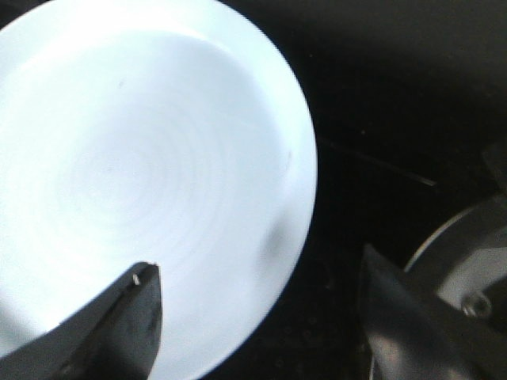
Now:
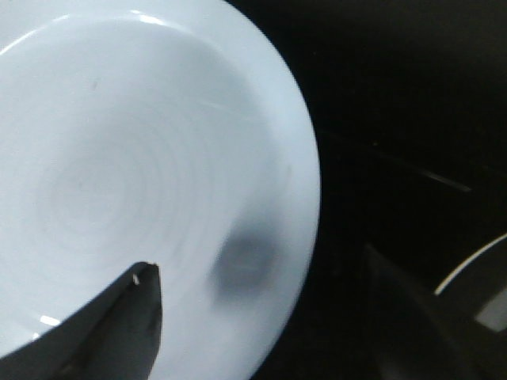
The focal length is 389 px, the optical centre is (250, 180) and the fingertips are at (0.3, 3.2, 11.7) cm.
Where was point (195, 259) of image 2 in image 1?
[207, 235]
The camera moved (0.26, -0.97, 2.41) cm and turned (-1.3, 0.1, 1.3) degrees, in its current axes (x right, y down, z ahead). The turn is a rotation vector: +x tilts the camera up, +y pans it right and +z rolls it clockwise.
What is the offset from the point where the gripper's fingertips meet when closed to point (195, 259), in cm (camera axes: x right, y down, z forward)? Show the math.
In image 1: (207, 235)
Lens distortion: small
Corrected for the turn = (207, 235) rotated by (1.3, -0.1, -1.3) degrees = (208, 227)
Parallax in y = 227 − 259 = -32 px
Pixels from centre = 227 − 180 = 47 px
Depth = (focal length × move down − pixels from centre × move ahead) / parallax = (389 × (-0.97) − 47 × 2.41) / (-32) = (-377.33 − 113.27) / (-32) = -490.6 / (-32) = 15.3 cm
Right of the camera = (x − centre x) × depth / focal length = (195 − 250) × 15.3 / 389 = -2.2 cm
Down from the camera = (y − centre y) × depth / focal length = (259 − 180) × 15.3 / 389 = 3.1 cm
Offset = (right, down, depth) − fingertips = (-2.2, 3.1, 15.3) − (0.3, 3.2, 11.7) = (-2.5, -0.1, 3.6) cm
Would the fingertips close on that exact spot? no
